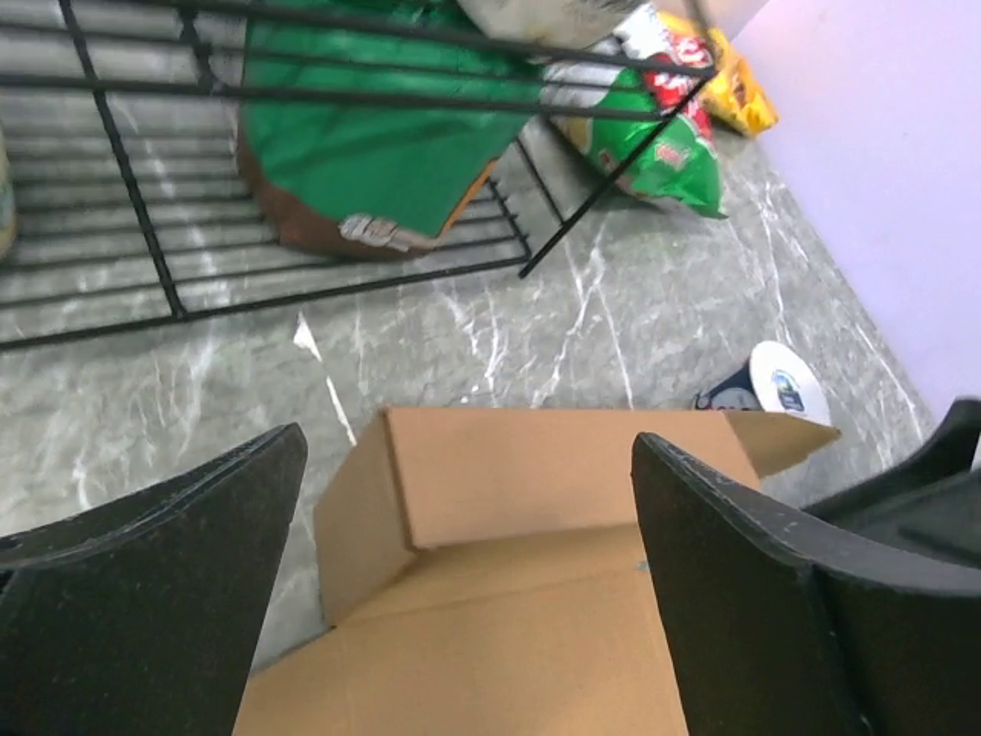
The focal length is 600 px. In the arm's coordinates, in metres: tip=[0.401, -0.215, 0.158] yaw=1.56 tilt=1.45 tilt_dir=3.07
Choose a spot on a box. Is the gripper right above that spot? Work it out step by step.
Box: pixel (492, 604)
Going straight down, the gripper lands at: (361, 525)
Gap right in the picture ≈ 0.088 m
Gap up in the picture ≈ -0.007 m
Picture right, in the arm's axes = (cos(yaw), sin(yaw)) = (cos(1.56), sin(1.56)) = (0.011, 1.000)
Picture up, in the arm's axes = (-sin(yaw), cos(yaw)) = (-1.000, 0.011)
Move = gap right · picture right + gap up · picture up = 0.088 · (0.011, 1.000) + (-0.007) · (-1.000, 0.011) = (0.008, 0.088) m
New position = tip + move = (0.401, -0.215) + (0.008, 0.088) = (0.409, -0.127) m
Distance to move = √(0.008² + 0.088²) = 0.088 m
Lined up (within 0.02 m)? 0.088 ≥ 0.02, so no
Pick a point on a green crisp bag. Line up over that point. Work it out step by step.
Green crisp bag: pixel (679, 167)
Going straight down, the gripper lands at: (361, 525)
Gap right in the picture ≈ 0.192 m
Gap up in the picture ≈ 0.285 m
Picture right, in the arm's axes = (cos(yaw), sin(yaw)) = (cos(1.56), sin(1.56)) = (0.011, 1.000)
Picture up, in the arm's axes = (-sin(yaw), cos(yaw)) = (-1.000, 0.011)
Move = gap right · picture right + gap up · picture up = 0.192 · (0.011, 1.000) + 0.285 · (-1.000, 0.011) = (-0.283, 0.195) m
New position = tip + move = (0.401, -0.215) + (-0.283, 0.195) = (0.118, -0.020) m
Distance to move = √((-0.283)² + 0.195²) = 0.344 m
Lined up before the move (within 0.02 m)? 0.344 ≥ 0.02, so no
